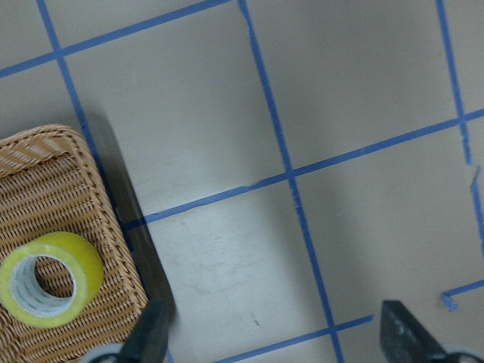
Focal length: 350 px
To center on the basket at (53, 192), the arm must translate left.
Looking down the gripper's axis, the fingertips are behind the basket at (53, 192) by 310 mm.
